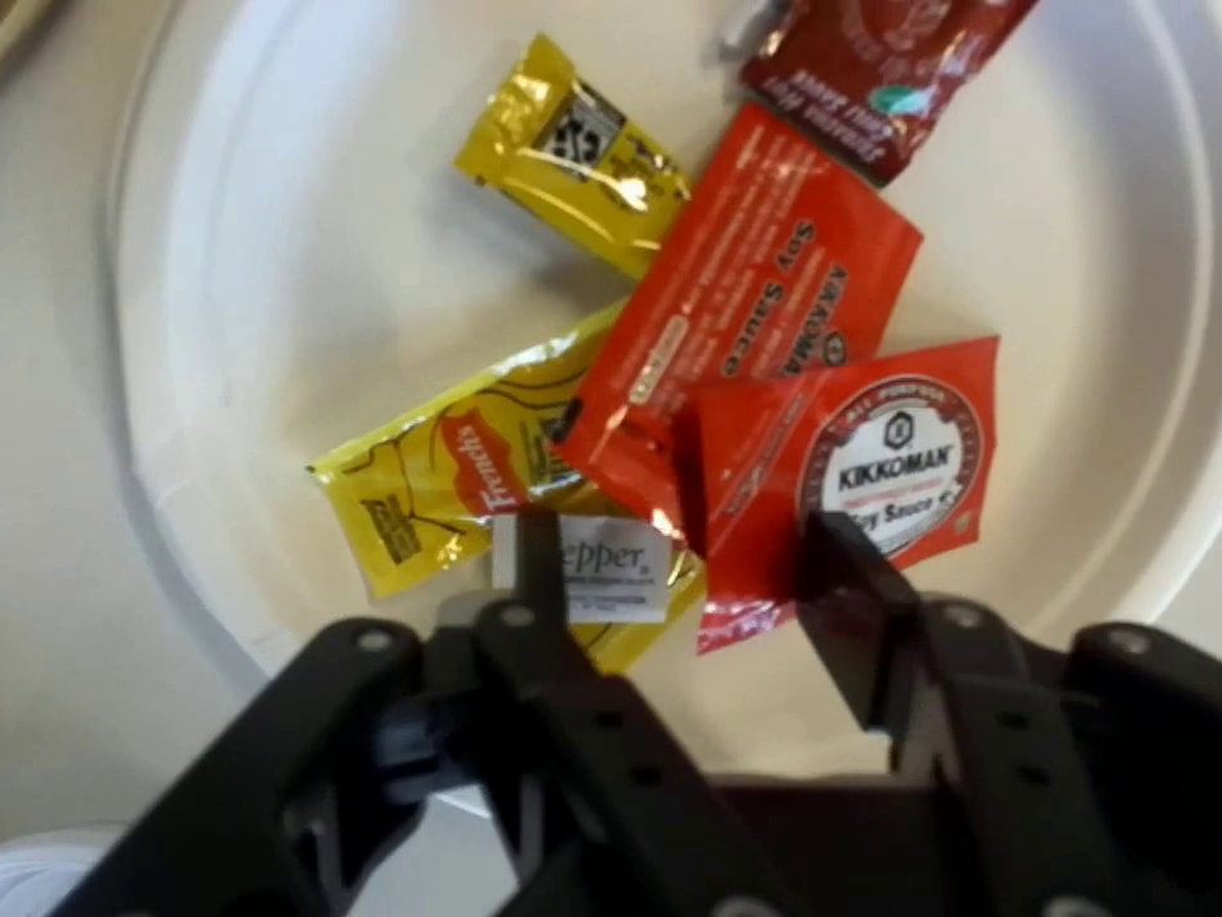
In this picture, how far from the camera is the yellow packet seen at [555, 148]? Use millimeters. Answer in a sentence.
The yellow packet seen at [555, 148] lies at roughly 168 mm from the camera.
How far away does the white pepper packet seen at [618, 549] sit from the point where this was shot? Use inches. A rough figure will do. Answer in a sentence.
The range from the camera to the white pepper packet seen at [618, 549] is 7 in.
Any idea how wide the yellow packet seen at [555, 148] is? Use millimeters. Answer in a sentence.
The real-world width of the yellow packet seen at [555, 148] is close to 24 mm.
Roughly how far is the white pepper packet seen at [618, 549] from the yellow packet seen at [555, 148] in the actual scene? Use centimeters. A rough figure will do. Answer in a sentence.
The white pepper packet seen at [618, 549] and the yellow packet seen at [555, 148] sit about 8 cm from each other.
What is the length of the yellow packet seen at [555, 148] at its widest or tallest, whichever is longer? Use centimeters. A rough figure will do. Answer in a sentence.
Tip to tip, the yellow packet seen at [555, 148] measures about 4 cm.
